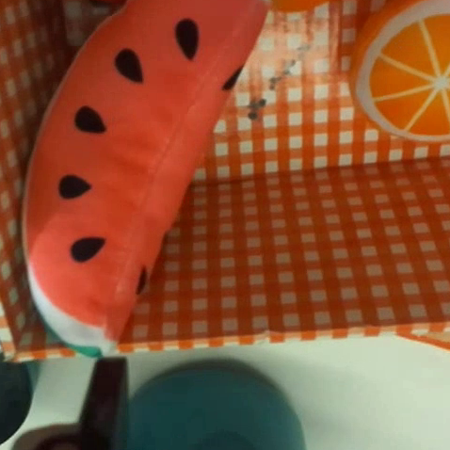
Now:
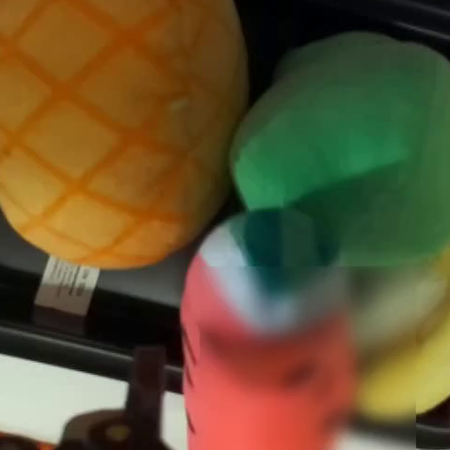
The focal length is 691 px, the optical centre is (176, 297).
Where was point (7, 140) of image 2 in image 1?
out of view
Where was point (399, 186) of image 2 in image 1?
out of view
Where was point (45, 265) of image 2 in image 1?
out of view
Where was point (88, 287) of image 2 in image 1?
out of view
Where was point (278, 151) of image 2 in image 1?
out of view
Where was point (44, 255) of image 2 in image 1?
out of view
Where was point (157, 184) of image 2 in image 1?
out of view
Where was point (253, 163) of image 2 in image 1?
out of view
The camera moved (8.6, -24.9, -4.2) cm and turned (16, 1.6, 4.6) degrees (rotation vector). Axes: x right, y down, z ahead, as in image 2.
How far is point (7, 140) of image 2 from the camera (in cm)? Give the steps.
Same point in image 1: out of view, so can't triangulate
Estimated depth: about 18.9 cm
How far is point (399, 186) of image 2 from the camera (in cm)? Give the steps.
Same point in image 1: out of view, so can't triangulate
Estimated depth: about 18.0 cm
